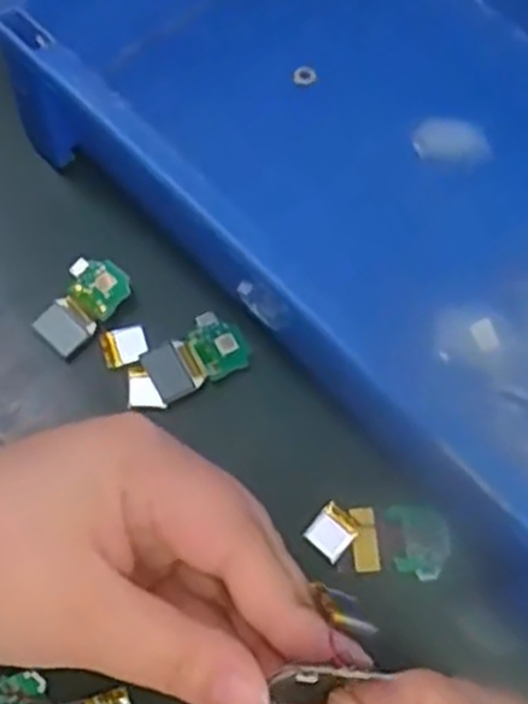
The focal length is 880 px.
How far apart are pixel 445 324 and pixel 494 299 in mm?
23

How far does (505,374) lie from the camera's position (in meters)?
0.317

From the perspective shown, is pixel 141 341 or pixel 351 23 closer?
pixel 141 341

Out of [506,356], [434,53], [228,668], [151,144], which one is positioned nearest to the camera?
[228,668]

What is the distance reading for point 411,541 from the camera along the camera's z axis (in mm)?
308

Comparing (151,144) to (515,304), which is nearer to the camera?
(151,144)

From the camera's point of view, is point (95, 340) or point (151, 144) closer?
point (151, 144)

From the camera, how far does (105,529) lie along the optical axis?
224 millimetres

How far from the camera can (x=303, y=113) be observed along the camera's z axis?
362 mm

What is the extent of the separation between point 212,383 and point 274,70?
14.1 cm

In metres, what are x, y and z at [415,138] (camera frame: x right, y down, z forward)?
(0.061, -0.086, 0.360)

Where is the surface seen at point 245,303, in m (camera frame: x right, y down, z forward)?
(-0.007, -0.019, 0.341)

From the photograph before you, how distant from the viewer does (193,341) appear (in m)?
0.330

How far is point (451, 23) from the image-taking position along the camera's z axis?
0.396 m

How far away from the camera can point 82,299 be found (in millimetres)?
334

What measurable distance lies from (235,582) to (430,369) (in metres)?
0.124

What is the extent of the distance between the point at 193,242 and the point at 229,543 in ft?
0.484

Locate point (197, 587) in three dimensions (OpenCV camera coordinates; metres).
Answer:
(-0.020, 0.070, 0.259)

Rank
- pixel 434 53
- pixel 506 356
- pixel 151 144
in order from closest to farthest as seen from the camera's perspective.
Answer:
1. pixel 151 144
2. pixel 506 356
3. pixel 434 53

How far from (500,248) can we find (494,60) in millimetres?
100

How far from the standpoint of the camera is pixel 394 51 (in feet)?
1.275

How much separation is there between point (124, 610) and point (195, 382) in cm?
11.6

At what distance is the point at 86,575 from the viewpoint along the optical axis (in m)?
0.223
